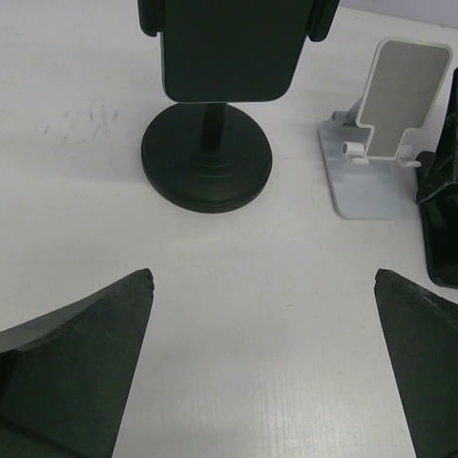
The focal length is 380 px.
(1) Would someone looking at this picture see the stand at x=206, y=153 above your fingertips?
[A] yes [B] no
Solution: [A] yes
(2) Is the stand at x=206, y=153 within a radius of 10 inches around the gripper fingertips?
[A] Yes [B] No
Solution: [A] Yes
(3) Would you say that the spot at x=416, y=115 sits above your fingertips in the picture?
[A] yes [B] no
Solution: [A] yes
